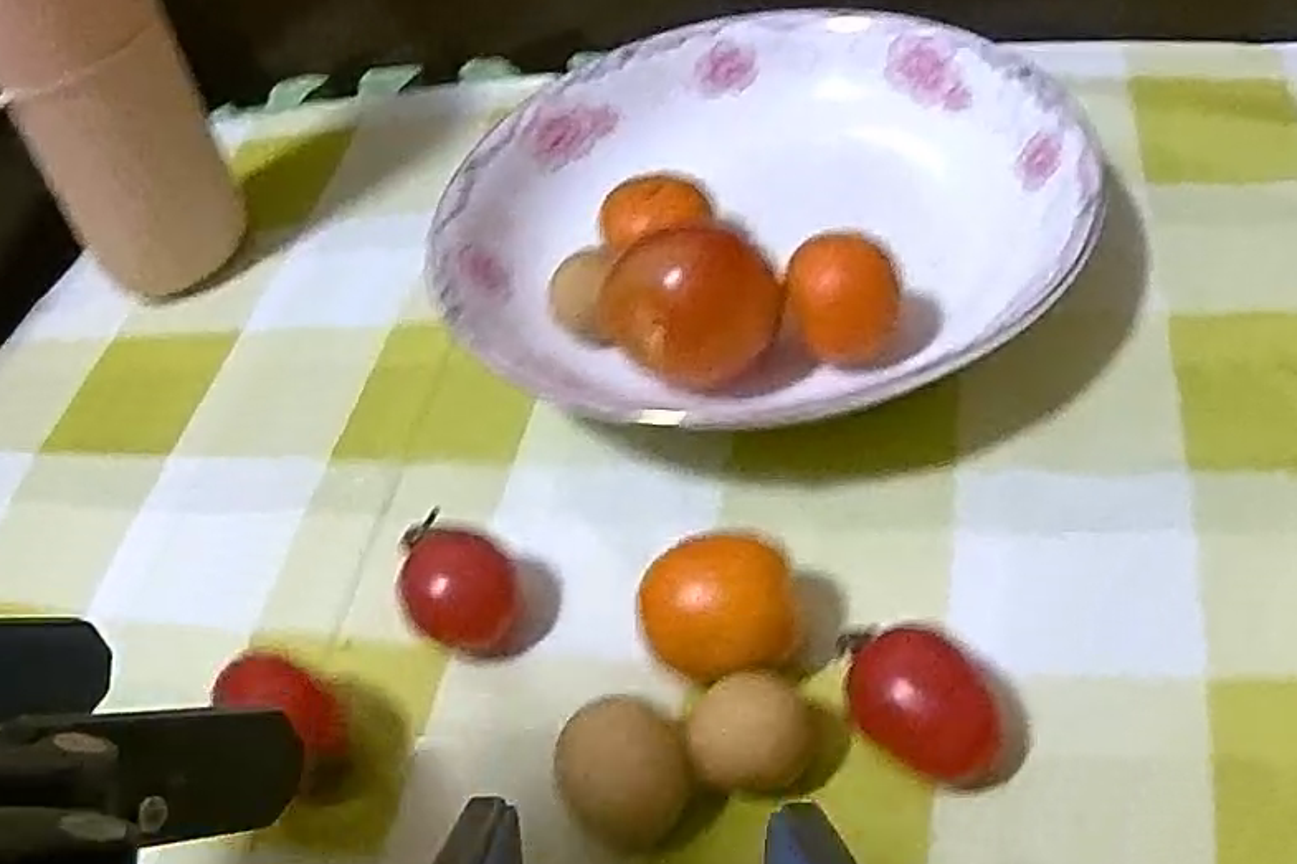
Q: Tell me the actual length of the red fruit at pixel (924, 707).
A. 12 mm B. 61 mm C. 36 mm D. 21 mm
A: C. 36 mm
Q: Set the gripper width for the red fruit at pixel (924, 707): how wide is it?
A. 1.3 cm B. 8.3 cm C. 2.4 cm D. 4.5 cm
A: C. 2.4 cm
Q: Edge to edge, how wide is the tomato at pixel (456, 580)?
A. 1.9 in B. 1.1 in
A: B. 1.1 in
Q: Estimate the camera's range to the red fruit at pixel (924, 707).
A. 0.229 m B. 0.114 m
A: A. 0.229 m
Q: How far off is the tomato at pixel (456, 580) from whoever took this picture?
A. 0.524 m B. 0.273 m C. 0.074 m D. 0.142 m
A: B. 0.273 m
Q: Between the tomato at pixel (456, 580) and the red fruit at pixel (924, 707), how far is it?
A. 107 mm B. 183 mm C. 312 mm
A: A. 107 mm
